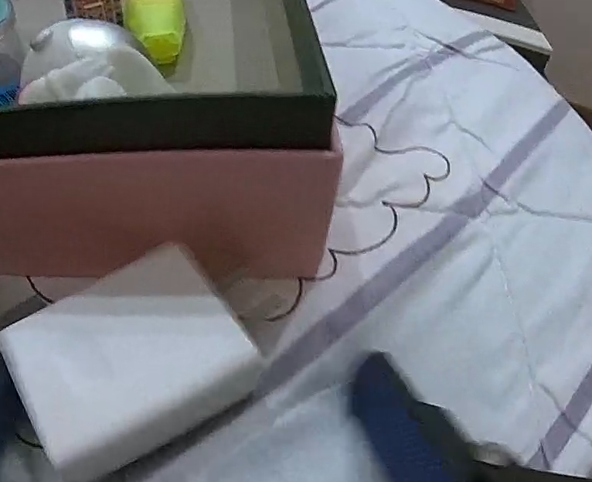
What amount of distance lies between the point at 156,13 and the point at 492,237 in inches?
6.19

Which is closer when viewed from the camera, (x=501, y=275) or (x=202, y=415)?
(x=202, y=415)

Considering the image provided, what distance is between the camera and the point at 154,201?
0.103m

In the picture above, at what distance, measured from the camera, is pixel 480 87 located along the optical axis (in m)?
0.198

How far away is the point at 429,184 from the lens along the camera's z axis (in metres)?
0.158

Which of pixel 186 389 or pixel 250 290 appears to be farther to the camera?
pixel 250 290

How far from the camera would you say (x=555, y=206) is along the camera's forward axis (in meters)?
0.160

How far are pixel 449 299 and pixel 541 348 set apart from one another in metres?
0.033

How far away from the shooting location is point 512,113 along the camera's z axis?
0.190 m

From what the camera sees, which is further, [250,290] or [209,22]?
[209,22]

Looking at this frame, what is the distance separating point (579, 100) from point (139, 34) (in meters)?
1.659

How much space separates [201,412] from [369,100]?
135 millimetres

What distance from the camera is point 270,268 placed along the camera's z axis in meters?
0.126

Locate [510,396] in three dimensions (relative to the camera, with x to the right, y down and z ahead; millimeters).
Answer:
(60, 41, 116)

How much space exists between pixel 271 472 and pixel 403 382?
3.5 cm

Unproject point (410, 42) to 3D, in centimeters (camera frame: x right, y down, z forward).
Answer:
(6.0, -9.4, 21.4)

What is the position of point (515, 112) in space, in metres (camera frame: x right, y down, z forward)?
(0.099, -0.054, 0.190)

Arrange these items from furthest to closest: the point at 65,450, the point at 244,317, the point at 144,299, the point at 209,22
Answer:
the point at 209,22 → the point at 244,317 → the point at 144,299 → the point at 65,450

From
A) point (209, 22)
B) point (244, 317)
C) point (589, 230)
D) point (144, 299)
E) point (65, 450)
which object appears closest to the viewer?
point (65, 450)

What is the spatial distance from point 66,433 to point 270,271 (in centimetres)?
6.6

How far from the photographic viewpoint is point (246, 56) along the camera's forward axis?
0.192m

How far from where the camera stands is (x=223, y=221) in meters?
0.110

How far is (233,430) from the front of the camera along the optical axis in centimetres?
10.5
